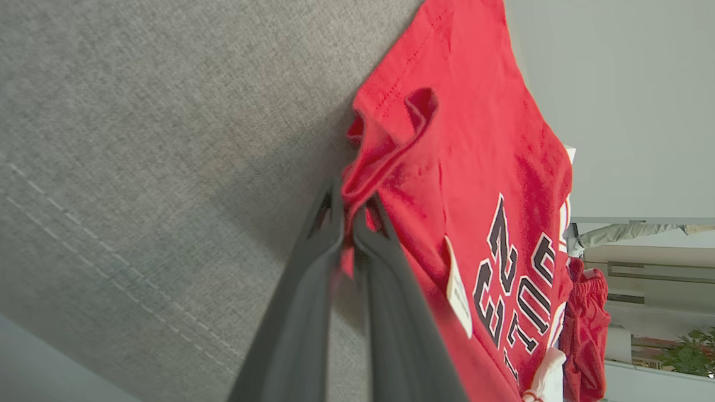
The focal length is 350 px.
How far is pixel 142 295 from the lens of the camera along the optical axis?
11.5cm

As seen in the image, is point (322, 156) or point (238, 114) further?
point (322, 156)

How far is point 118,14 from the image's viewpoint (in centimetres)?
8.5

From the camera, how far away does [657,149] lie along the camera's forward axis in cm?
73.2

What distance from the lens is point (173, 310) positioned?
0.403 ft

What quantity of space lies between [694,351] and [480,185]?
419.1 cm

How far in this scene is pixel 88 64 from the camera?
8.4 cm

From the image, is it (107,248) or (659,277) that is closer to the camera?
(107,248)

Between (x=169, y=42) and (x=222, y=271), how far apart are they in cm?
7.9

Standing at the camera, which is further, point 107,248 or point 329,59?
point 329,59

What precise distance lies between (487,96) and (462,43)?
0.04 m

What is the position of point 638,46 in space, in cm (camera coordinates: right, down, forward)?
(51.4, -28.2, 61.8)

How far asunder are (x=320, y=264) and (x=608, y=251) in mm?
3558

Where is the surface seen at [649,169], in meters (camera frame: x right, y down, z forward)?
(0.636, -0.069, 0.768)

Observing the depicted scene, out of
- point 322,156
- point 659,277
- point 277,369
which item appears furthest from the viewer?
point 659,277

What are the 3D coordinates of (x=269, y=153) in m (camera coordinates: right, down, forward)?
(-0.032, -0.017, 0.123)

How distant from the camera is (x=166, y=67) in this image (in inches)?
3.78

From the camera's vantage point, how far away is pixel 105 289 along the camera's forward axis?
0.11 metres

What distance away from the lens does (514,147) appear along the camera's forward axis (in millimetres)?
271

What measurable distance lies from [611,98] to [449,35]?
69.5cm

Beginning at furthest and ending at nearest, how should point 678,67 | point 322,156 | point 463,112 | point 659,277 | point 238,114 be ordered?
point 659,277 > point 678,67 > point 463,112 > point 322,156 > point 238,114

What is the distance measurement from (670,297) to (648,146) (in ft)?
10.20

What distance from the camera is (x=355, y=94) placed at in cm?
14.4
